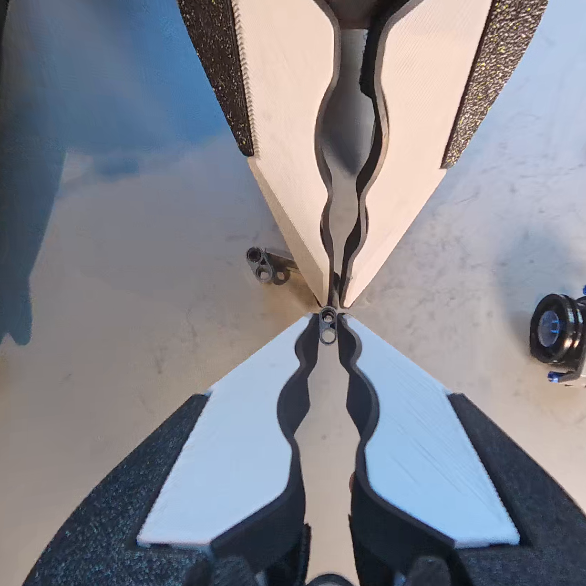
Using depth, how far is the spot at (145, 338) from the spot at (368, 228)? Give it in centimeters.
11.8 centimeters
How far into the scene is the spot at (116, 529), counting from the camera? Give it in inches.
2.5 inches
